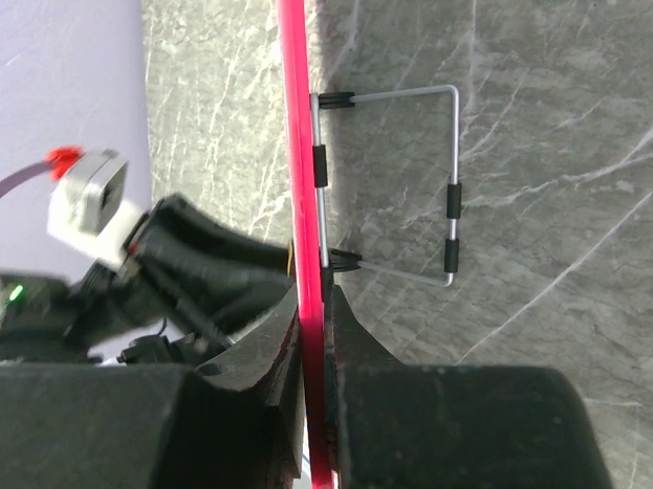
Which is at less depth: the spot at pixel column 89, row 282 or the spot at pixel column 597, row 203? the spot at pixel column 597, row 203
The spot at pixel column 85, row 206 is less than 10 centimetres from camera, true? Answer yes or no. no
The spot at pixel column 514, row 172 is how far from the camera? roughly 27.3 centimetres
Which object lies further away from the lens, the spot at pixel column 547, row 80 or the spot at pixel column 453, row 393? the spot at pixel column 547, row 80
What's the distance between the spot at pixel column 89, row 282 and the spot at pixel column 597, row 203? roughly 36.0 centimetres
